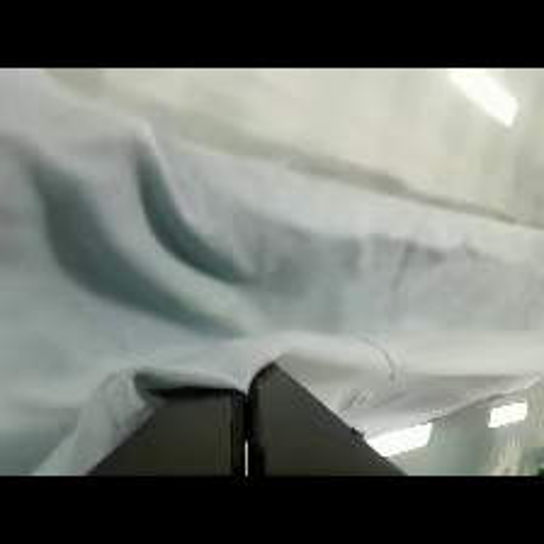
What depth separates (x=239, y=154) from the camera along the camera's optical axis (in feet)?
0.937

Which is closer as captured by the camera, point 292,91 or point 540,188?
point 292,91

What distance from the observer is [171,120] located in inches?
9.91

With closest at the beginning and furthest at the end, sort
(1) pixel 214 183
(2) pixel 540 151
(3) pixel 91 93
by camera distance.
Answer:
(3) pixel 91 93 → (1) pixel 214 183 → (2) pixel 540 151

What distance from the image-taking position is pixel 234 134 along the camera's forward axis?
0.918 ft

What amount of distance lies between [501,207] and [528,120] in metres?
0.081

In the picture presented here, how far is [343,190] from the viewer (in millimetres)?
350

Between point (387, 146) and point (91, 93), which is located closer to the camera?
point (91, 93)

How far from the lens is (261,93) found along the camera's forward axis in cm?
28.5

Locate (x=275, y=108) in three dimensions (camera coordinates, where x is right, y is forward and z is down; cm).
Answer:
(1.1, 29.5, -8.8)

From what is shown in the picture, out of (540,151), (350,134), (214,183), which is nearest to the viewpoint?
(214,183)

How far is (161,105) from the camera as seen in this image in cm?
24.6

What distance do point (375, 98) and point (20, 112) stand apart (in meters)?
0.220

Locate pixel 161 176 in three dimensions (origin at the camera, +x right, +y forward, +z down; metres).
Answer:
(-0.039, 0.248, -0.045)

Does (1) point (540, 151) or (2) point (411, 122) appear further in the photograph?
(1) point (540, 151)

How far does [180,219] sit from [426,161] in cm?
22.7

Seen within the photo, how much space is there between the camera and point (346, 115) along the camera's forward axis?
337mm

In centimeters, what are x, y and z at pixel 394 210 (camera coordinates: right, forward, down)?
(9.5, 39.4, -4.8)

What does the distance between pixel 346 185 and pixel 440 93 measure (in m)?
0.115

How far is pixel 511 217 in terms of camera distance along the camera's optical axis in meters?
0.553

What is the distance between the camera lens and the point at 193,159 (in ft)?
0.869

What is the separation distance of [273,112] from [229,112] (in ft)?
0.099

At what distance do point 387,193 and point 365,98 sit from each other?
0.071m
